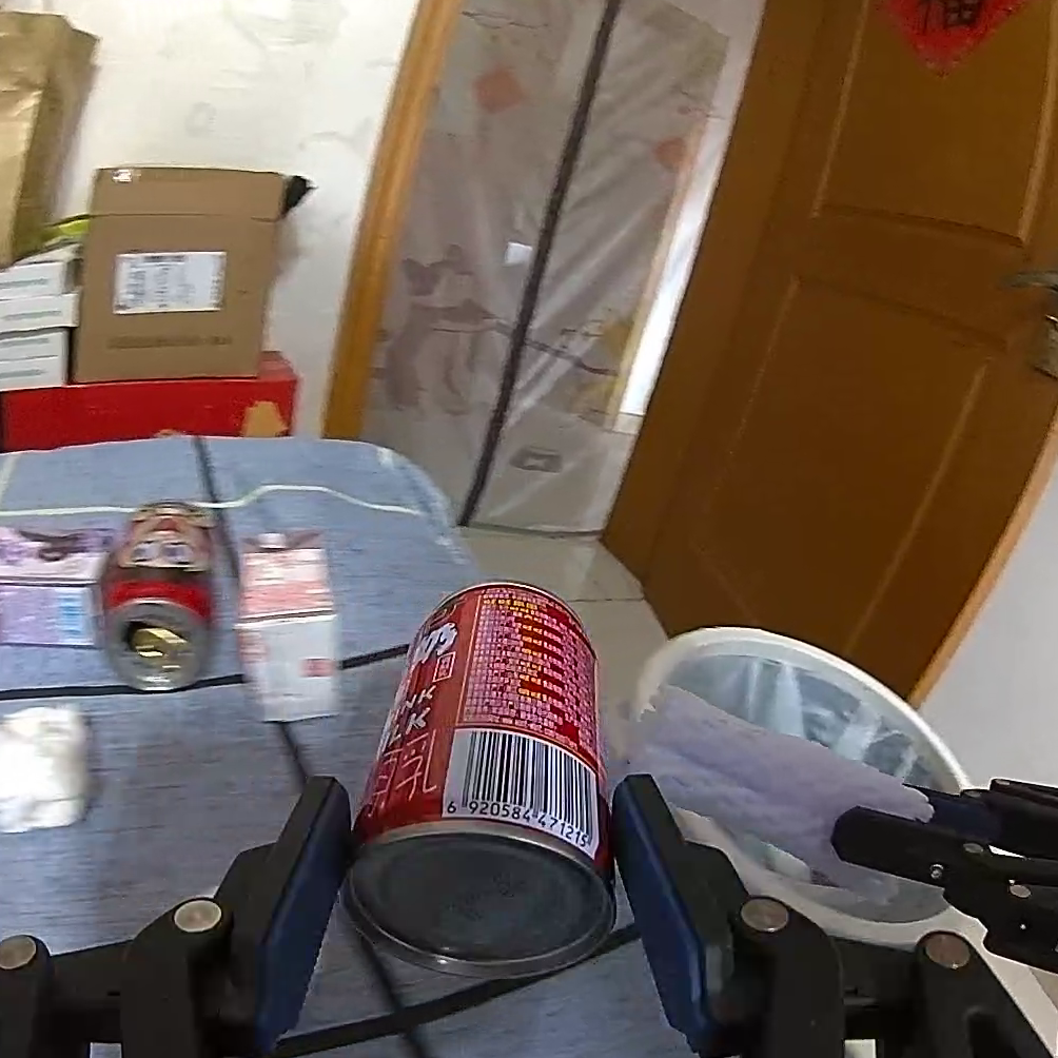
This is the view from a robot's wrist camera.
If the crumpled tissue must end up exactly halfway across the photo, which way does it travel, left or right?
Right
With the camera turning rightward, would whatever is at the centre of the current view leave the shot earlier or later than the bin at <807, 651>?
Earlier
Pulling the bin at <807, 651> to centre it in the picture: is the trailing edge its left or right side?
Right
